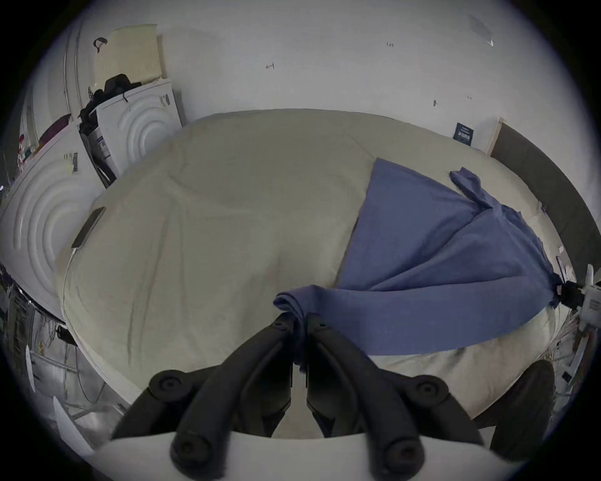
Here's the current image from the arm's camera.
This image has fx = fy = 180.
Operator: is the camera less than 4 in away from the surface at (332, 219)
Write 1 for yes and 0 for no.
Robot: 0
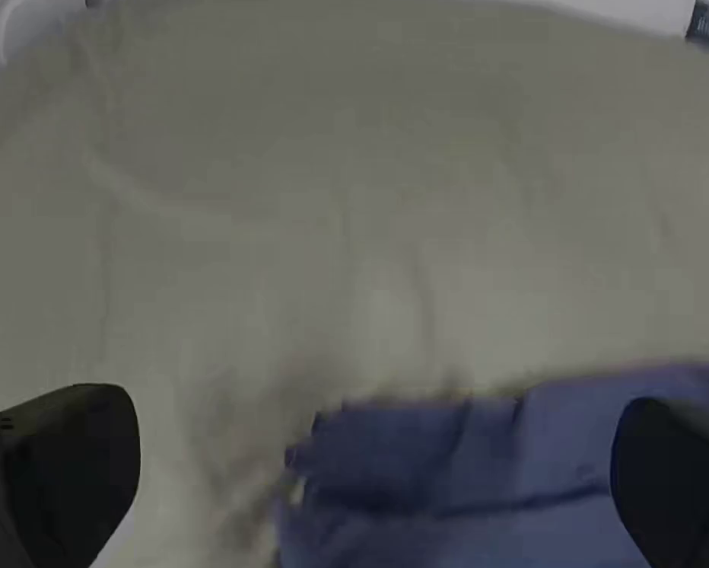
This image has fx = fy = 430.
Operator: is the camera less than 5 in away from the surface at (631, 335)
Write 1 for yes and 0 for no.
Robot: 0
